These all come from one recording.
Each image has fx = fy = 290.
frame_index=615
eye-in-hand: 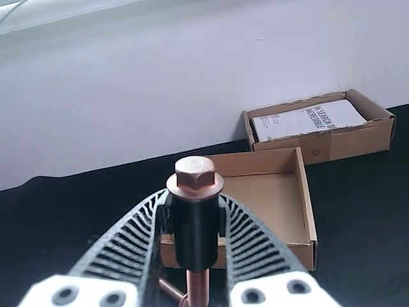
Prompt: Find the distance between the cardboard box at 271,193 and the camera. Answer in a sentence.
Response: It's about 37.0 cm away.

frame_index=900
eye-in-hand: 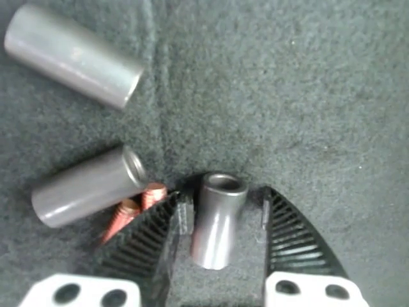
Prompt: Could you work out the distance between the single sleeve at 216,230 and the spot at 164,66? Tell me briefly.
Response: Best guess: 6.5 cm.

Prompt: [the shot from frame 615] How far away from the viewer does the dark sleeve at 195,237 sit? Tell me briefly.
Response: 11.7 cm, roughly.

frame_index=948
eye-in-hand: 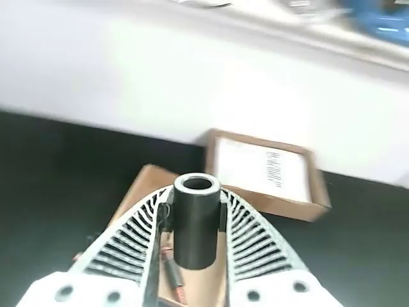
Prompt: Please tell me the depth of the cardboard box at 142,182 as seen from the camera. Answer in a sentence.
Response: The cardboard box at 142,182 sits about 42.2 cm away.

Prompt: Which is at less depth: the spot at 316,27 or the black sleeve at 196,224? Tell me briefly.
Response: Closer: the black sleeve at 196,224

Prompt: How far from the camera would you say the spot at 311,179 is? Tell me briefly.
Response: 47.7 cm.

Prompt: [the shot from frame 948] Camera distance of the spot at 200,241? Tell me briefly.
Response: Roughly 12.6 cm from the viewpoint.

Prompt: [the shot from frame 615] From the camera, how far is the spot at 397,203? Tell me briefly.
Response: 31.4 cm from the camera.

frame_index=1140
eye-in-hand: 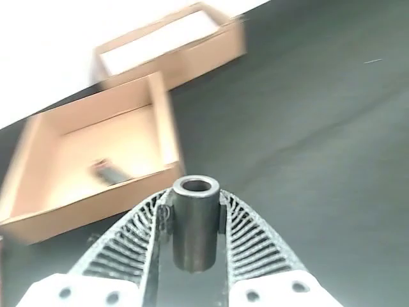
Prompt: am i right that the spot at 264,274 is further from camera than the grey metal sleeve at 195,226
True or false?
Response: False

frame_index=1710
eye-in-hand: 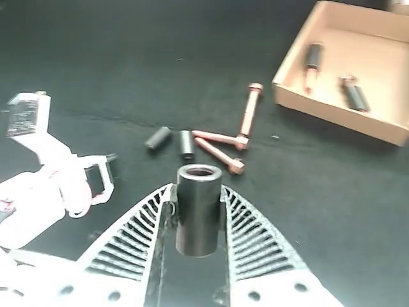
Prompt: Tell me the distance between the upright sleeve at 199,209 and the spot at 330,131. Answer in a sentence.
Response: My estimate is 27.8 cm.

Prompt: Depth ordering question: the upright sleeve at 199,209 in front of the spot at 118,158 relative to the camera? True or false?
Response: True

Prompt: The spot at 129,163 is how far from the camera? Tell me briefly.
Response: Approximately 39.7 cm.

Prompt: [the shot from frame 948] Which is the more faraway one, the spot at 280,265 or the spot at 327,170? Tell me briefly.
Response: The spot at 327,170.

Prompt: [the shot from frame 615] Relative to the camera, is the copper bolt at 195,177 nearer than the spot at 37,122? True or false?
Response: True

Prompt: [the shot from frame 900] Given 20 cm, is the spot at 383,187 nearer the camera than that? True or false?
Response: True

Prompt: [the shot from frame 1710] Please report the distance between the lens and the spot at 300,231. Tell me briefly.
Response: Looks like 31.1 cm.

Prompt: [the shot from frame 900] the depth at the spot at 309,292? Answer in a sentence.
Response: It's about 7.3 cm away.

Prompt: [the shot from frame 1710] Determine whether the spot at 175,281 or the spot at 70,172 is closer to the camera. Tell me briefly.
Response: Closer: the spot at 70,172

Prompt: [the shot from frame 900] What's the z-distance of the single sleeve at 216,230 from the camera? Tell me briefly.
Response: Roughly 11.5 cm from the viewpoint.

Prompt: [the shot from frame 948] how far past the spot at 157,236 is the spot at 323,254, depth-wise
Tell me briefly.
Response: About 34.7 cm.

